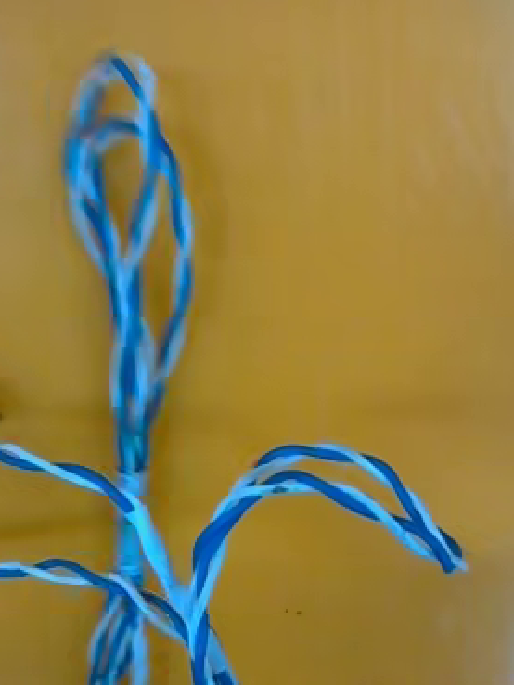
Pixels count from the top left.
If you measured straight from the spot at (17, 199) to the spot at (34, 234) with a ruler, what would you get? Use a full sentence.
The segment joining the spot at (17, 199) and the spot at (34, 234) has a length of 0.6 cm.
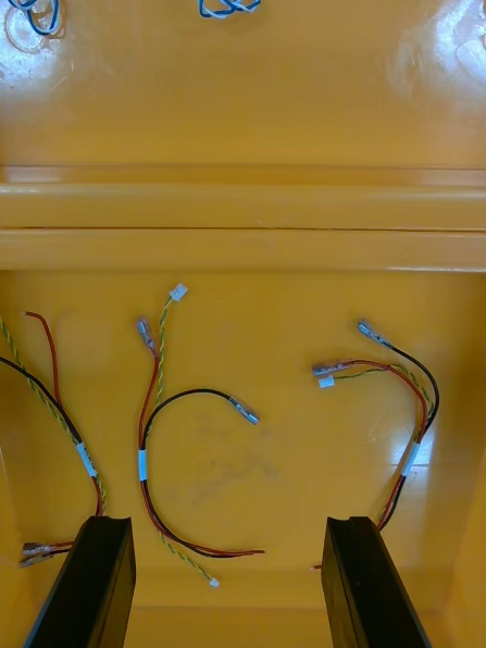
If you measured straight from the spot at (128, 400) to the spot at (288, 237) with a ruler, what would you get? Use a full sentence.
The segment joining the spot at (128, 400) and the spot at (288, 237) has a length of 14.8 cm.
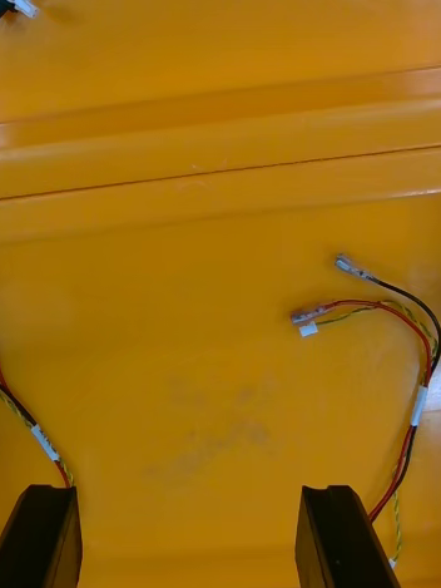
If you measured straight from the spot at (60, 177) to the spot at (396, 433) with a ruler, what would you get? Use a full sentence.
The segment joining the spot at (60, 177) and the spot at (396, 433) has a length of 22.6 cm.
